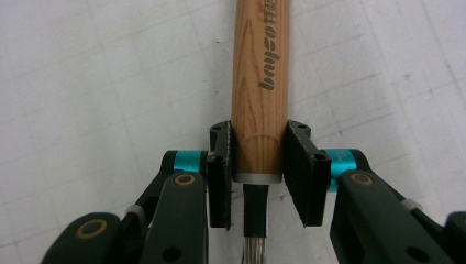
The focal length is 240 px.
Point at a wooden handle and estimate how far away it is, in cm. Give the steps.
Pixel: (259, 112)
Opposite edges: (233, 85), (287, 88)
Span in pixels = sqrt((287 - 233)**2 + (88 - 85)**2) = 54 px
Actual span ~ 1.9 cm
Distance = focal length * actual span / span in pixels = 240 * 1.9 / 54 = 8.4 cm
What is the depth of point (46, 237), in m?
0.118
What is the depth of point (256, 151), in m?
0.078
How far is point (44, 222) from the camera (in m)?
0.118
